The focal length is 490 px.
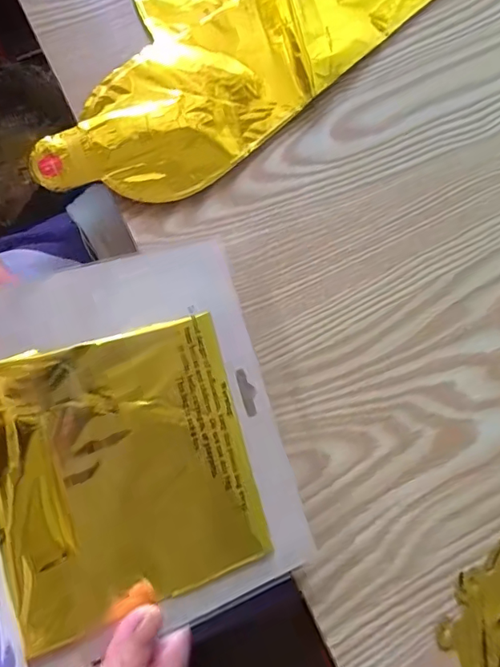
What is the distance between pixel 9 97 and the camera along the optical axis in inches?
27.56

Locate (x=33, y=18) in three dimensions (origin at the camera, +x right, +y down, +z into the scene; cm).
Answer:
(-16.3, -23.6, 31.8)

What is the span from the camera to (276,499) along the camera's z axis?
312 millimetres

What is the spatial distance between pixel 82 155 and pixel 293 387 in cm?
21.2

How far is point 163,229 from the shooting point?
32.6 centimetres

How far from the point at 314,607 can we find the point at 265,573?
5.1 centimetres

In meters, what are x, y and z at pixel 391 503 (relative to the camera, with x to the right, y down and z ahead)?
(0.085, 0.099, 0.341)

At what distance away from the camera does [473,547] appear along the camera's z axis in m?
0.344

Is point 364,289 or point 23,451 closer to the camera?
point 23,451

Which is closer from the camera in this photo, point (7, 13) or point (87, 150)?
point (87, 150)

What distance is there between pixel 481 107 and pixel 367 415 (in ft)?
0.792

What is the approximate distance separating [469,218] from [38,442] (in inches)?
12.23

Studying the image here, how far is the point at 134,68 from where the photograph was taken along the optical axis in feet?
1.051

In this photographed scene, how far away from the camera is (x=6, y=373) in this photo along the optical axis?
10.02 inches

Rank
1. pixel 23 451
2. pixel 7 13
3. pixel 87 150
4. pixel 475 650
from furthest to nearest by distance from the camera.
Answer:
pixel 7 13 > pixel 475 650 > pixel 87 150 > pixel 23 451

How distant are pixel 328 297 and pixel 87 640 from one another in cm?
22.9

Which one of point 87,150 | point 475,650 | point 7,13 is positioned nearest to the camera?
point 87,150

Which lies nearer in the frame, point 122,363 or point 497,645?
point 122,363

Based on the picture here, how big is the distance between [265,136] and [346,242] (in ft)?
0.312

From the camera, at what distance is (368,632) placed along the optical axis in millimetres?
337

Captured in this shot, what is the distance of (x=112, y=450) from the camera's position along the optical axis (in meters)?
0.271

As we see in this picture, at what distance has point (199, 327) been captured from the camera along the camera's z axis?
0.964 feet

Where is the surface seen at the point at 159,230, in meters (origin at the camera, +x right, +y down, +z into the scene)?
(-0.063, -0.073, 0.326)
